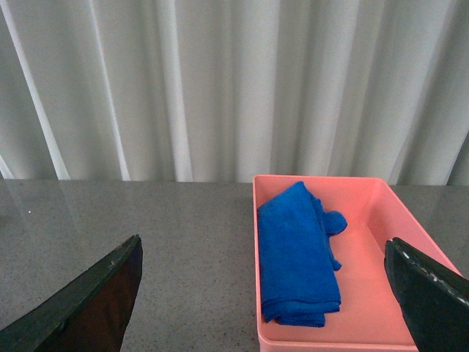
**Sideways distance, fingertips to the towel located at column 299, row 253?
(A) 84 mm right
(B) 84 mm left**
A

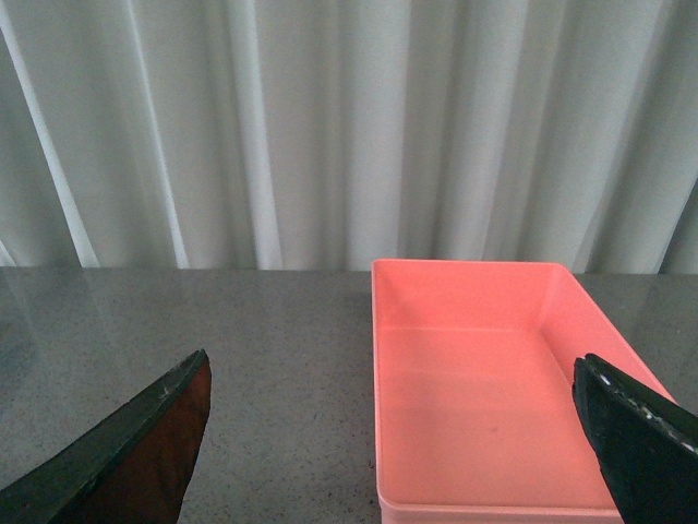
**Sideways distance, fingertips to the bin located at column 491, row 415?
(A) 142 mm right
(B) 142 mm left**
A

